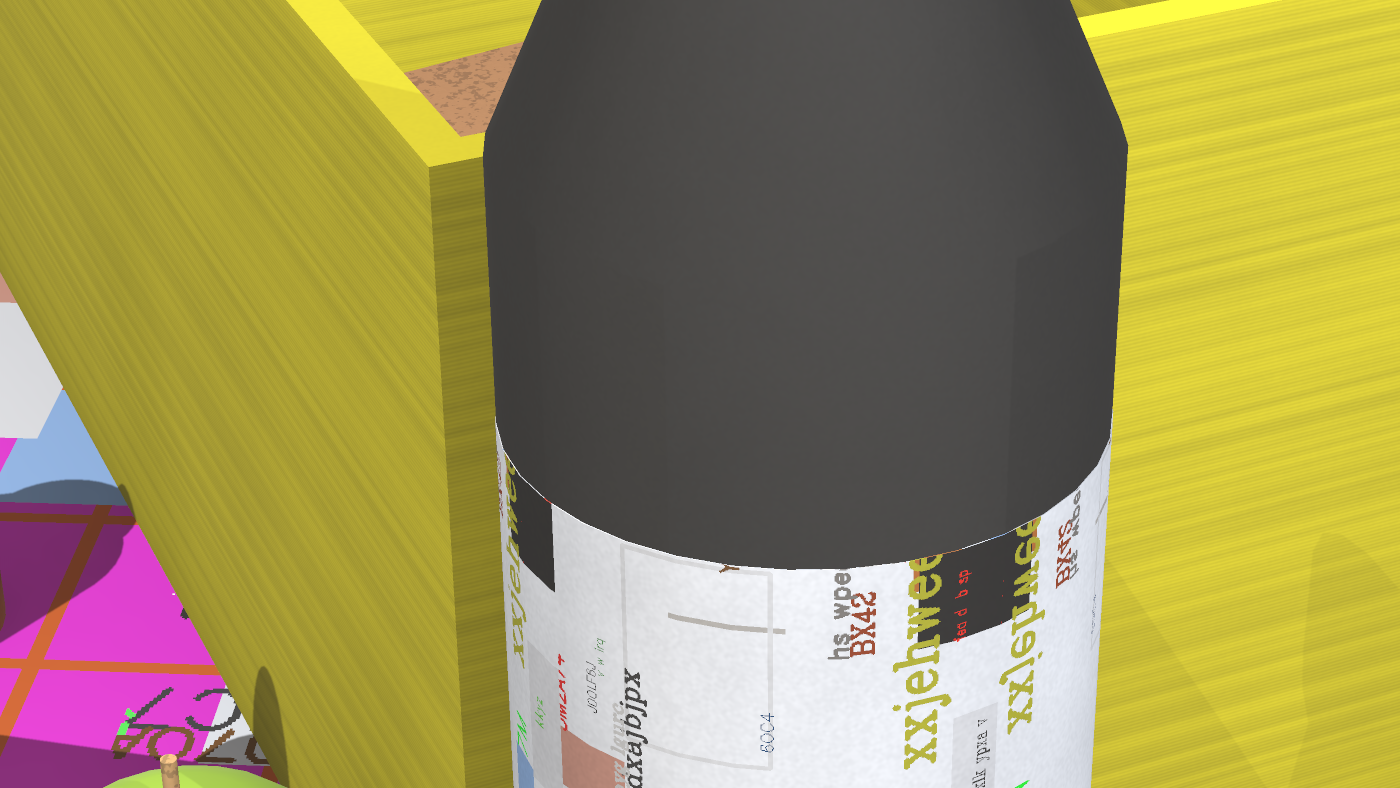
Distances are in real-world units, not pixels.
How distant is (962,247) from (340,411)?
0.16 m

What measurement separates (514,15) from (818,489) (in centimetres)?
49.0

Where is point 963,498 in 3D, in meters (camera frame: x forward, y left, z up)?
(0.365, -0.030, -0.012)

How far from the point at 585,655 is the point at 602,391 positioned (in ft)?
0.12

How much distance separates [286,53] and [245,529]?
122 millimetres

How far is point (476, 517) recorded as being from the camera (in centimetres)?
43.9

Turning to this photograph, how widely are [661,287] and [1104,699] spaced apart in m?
0.18

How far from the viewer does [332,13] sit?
455 mm

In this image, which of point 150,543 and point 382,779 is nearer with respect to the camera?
point 382,779

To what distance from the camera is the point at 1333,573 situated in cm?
51.2

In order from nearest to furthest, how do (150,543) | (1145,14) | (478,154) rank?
(478,154)
(1145,14)
(150,543)

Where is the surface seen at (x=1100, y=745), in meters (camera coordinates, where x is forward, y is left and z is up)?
(0.509, -0.063, -0.056)

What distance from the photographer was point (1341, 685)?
0.53 m

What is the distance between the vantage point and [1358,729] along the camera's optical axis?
1.744 ft

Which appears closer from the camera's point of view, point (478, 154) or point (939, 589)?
point (939, 589)

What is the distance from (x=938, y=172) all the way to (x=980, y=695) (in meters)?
0.07

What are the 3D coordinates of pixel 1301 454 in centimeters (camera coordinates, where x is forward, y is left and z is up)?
(49.8, -9.3, -0.9)

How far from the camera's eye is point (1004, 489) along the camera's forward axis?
0.37 metres

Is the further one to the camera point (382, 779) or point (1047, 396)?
point (382, 779)

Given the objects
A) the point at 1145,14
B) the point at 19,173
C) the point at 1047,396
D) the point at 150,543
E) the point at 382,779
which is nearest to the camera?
the point at 1047,396

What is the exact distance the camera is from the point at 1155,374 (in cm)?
47.8

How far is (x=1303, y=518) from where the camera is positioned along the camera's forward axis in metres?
0.50

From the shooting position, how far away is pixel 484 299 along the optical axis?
424mm
